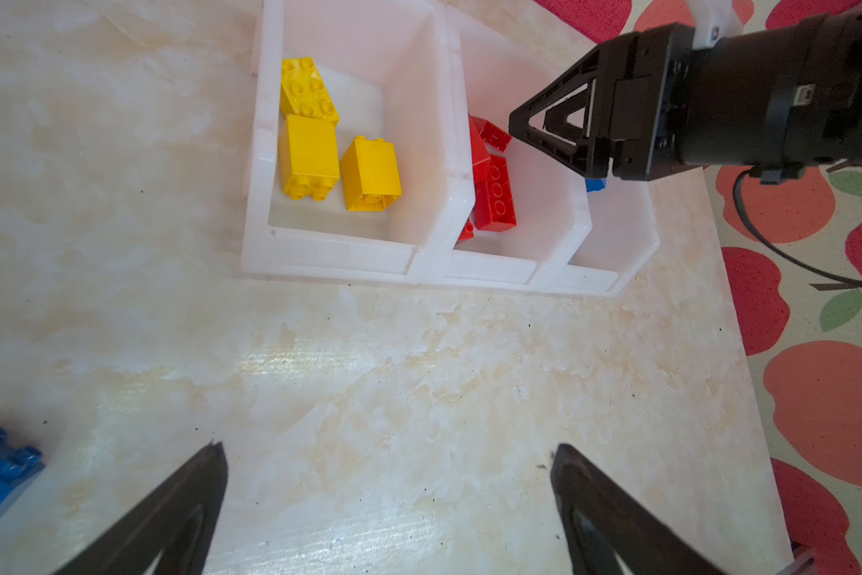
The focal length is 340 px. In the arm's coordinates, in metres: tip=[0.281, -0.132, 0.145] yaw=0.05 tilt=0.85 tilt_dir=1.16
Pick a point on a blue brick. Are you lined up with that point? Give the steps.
Blue brick: pixel (2, 467)
Spot straight below the gripper: (286, 410)
Offset right in the picture ≈ -0.115 m
Offset up in the picture ≈ -0.011 m
Picture right, in the arm's axes = (cos(yaw), sin(yaw)) = (cos(0.05), sin(0.05)) = (0.999, 0.050)
Picture up, in the arm's axes = (-sin(yaw), cos(yaw)) = (-0.050, 0.999)
Move = offset right × picture right + offset up × picture up = -0.115 × (0.999, 0.050) + (-0.011) × (-0.050, 0.999) = (-0.114, -0.017) m
Target = tip + move = (0.281, -0.132) + (-0.114, -0.017) = (0.167, -0.149) m
Length of the move = √((-0.114)² + (-0.017)²) = 0.115 m
Lined up (within 0.02 m)? 0.115 ≥ 0.02, so no
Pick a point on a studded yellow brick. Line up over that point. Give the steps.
Studded yellow brick: pixel (306, 141)
Spot straight below the gripper: (286, 410)
Offset right in the picture ≈ -0.006 m, after correcting for the viewing angle (in raw pixels, the point is right of the landing spot)
Offset up in the picture ≈ 0.156 m
Picture right, in the arm's axes = (cos(yaw), sin(yaw)) = (cos(0.05), sin(0.05)) = (0.999, 0.050)
Picture up, in the arm's axes = (-sin(yaw), cos(yaw)) = (-0.050, 0.999)
Move = offset right × picture right + offset up × picture up = -0.006 × (0.999, 0.050) + 0.156 × (-0.050, 0.999) = (-0.014, 0.156) m
Target = tip + move = (0.281, -0.132) + (-0.014, 0.156) = (0.267, 0.024) m
Length of the move = √((-0.014)² + 0.156²) = 0.157 m
Already lined up (within 0.02 m)? 0.157 ≥ 0.02, so no
